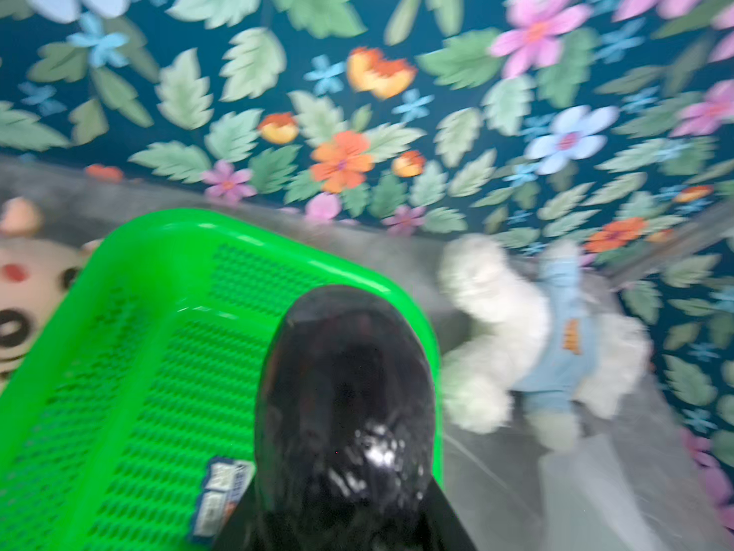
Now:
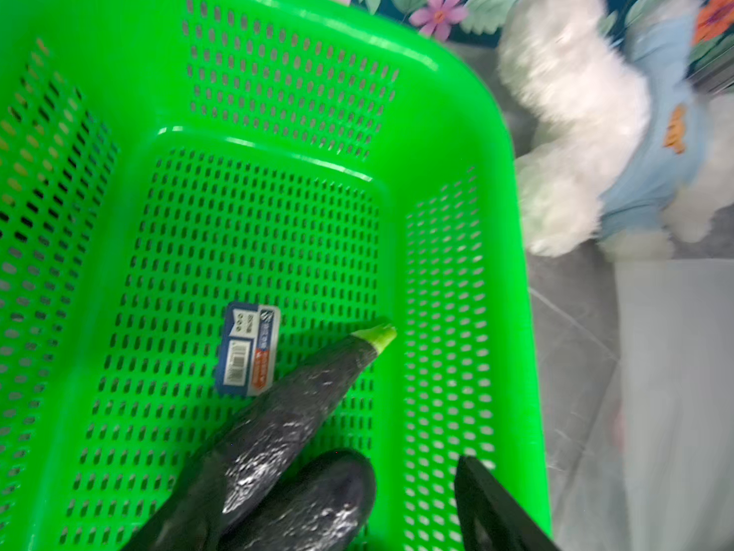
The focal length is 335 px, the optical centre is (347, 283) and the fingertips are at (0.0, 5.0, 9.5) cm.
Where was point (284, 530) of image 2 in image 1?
out of view
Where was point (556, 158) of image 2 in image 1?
[476, 359]
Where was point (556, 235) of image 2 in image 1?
[477, 419]
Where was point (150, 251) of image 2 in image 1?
[156, 407]
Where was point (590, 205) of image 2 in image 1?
[500, 401]
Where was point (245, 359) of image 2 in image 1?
[217, 511]
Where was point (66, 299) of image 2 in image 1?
[86, 451]
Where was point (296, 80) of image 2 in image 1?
[283, 287]
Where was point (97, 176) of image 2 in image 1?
[131, 350]
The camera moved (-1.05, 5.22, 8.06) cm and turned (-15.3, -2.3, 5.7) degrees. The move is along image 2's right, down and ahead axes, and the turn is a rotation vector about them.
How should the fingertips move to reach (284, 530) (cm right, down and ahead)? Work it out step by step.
Match in image 1: out of view, so can't triangulate
Estimated depth ≈ 16.2 cm
Right of the camera ≈ -3.0 cm
Down from the camera ≈ 11.1 cm
From the fingertips = (right, down, depth) − fingertips = (-3.0, 11.1, 16.2) − (0.0, 5.0, 9.5) = (-3.0, 6.1, 6.7) cm
Between the fingers? no
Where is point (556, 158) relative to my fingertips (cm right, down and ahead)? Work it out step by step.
Match in image 1: (476, 359)
Lens distortion: small, but non-square pixels can throw off triangulation
Estimated depth ≈ 24.0 cm
Right of the camera ≈ 15.1 cm
Down from the camera ≈ -8.4 cm
From the fingertips = (right, down, depth) − fingertips = (15.1, -8.4, 24.0) − (0.0, 5.0, 9.5) = (15.1, -13.4, 14.5) cm
Between the fingers? no
